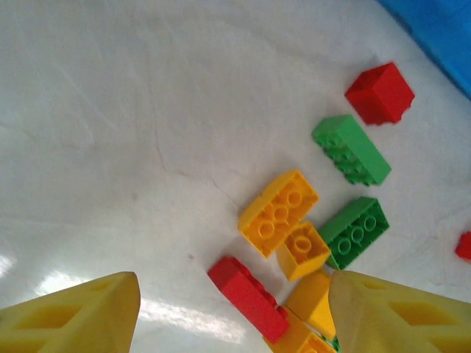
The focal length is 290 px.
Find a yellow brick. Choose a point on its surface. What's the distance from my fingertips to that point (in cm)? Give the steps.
Where the fingertips would meet: at (233, 286), depth ≈ 9.3 cm
Yellow brick: at (303, 253), depth ≈ 22.3 cm
Ahead = object depth − fingertip depth = 22.3 − 9.3 = 13.0 cm
Right of the fingertips ≈ 5.5 cm
Down from the fingertips ≈ 2.3 cm
Distance = √(ahead² + right² + down²) = √(13.0² + 5.5² + 2.3²) = 14.3 cm
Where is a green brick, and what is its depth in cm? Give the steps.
Location: (339, 135)
Edges: (324, 118), (380, 184)
Apparent size = √((380 − 324)² + (184 − 118)²) = 87 px
Physical size ≈ 7.0 cm
Depth = focal length × physical size / apparent size = 290 × 7.0 / 87 = 23.3 cm
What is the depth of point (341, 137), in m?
0.22
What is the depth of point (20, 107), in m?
0.17
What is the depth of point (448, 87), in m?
0.30
